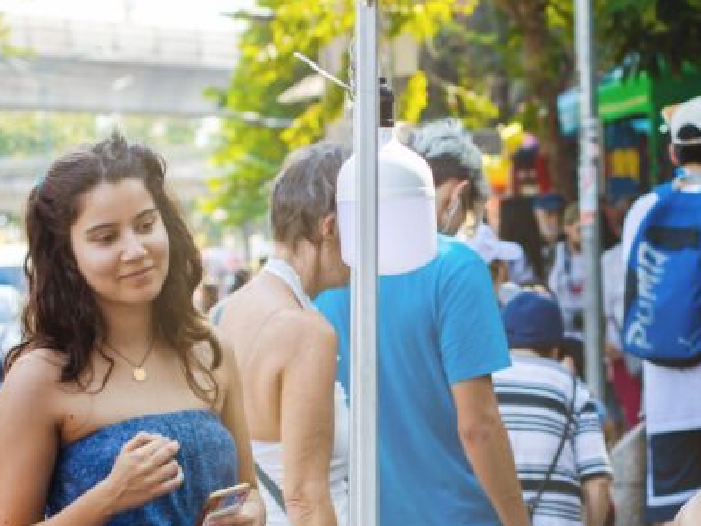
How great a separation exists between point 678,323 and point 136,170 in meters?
3.90

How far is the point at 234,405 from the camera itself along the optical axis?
12.8 feet

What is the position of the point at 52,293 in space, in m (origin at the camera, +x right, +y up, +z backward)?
(-0.58, -0.06, -3.75)

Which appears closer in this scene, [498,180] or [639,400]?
[639,400]

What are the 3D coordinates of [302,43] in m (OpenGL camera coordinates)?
(-0.49, 2.24, -19.50)

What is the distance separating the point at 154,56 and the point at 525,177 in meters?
39.1

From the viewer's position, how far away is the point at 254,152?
47015 millimetres

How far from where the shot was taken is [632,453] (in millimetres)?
9501

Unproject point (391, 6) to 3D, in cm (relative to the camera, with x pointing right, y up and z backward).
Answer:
(40, 246, -1827)

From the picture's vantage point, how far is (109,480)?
3469mm

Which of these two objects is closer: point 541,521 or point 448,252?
point 448,252

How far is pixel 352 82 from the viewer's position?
8.63 feet

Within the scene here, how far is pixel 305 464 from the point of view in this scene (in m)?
4.36

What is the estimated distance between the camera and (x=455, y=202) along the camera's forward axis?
5971 mm

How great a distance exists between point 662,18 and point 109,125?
28.7 ft

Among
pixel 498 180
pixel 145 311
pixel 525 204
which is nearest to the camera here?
pixel 145 311

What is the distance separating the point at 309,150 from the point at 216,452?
55.4 inches

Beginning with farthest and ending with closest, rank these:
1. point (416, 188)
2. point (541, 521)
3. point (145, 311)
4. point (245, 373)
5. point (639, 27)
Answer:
point (639, 27) > point (541, 521) > point (245, 373) > point (145, 311) > point (416, 188)

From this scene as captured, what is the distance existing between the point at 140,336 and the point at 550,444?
271 centimetres

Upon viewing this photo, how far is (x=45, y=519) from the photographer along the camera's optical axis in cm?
360

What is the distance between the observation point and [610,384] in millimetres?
13770

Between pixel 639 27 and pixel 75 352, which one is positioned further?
pixel 639 27

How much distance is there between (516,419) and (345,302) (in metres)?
1.19
